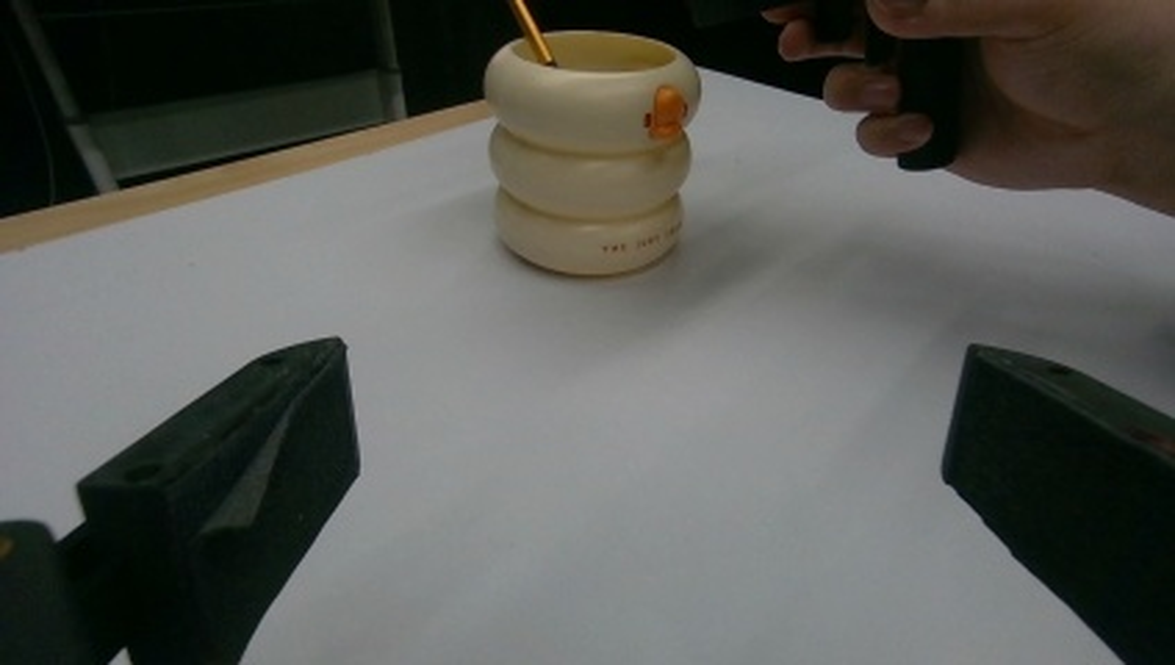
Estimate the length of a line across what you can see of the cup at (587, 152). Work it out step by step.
True size: about 9.6 cm
Edges: (489, 152), (688, 152)
Size in pixels = 688 - 489 = 199 px
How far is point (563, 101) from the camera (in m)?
0.254
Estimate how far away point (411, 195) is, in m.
0.383
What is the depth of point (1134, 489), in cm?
6.5
